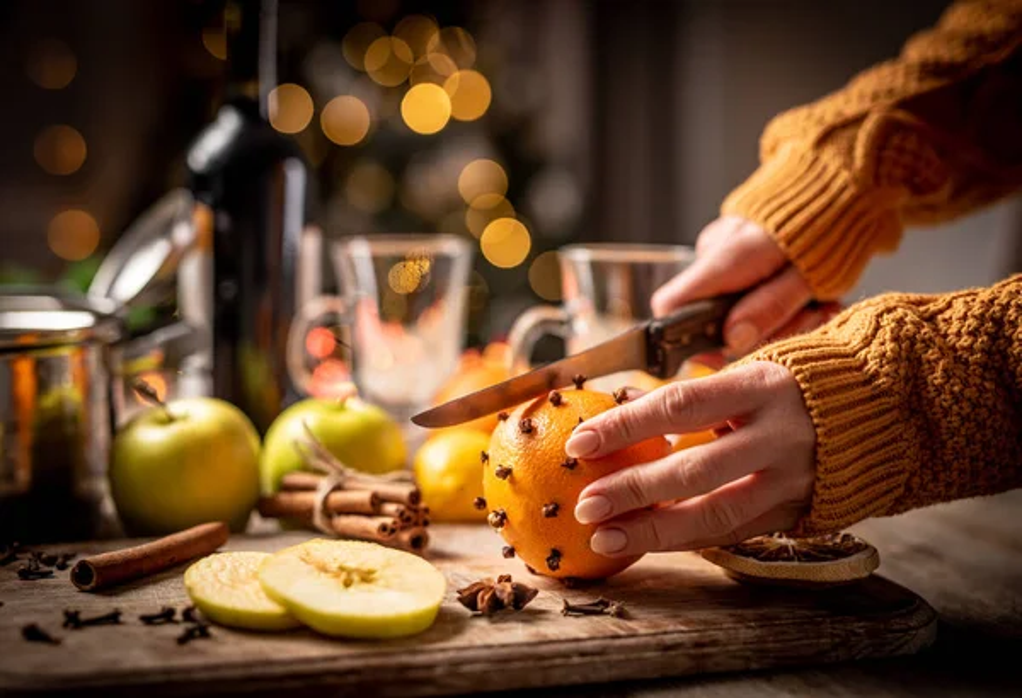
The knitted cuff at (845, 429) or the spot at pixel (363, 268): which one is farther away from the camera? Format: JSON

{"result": "spot at pixel (363, 268)"}

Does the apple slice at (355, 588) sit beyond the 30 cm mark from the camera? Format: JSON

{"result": true}

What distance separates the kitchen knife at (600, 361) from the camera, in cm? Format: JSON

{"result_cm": 71.2}

